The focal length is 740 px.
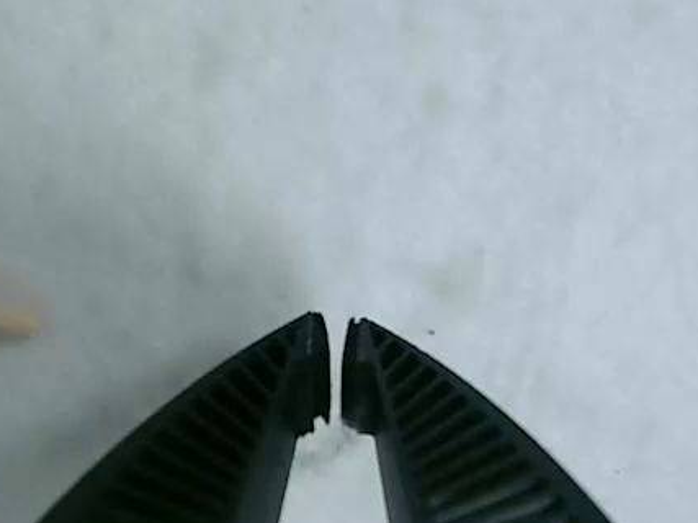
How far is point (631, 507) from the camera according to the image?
6.15 inches

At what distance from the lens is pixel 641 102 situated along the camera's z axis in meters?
0.154

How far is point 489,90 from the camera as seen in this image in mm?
145

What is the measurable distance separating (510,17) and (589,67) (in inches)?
0.79

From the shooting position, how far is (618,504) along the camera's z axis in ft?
0.510

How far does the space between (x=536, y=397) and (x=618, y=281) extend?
0.100 feet

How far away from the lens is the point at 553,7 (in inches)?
5.82

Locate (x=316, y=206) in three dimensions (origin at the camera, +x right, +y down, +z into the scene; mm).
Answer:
(-6, -10, 136)

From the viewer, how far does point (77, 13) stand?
12.5 centimetres

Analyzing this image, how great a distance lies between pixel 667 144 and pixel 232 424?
0.364 feet

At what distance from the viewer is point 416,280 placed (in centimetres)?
14.1

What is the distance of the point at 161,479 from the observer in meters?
0.092

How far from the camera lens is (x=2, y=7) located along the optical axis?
122 mm

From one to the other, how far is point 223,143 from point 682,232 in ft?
0.327

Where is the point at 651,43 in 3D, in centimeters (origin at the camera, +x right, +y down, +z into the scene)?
(6.4, -4.6, 15.4)

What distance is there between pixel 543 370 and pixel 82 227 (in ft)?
0.301

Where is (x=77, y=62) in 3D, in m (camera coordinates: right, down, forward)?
(-0.045, -0.033, 0.125)
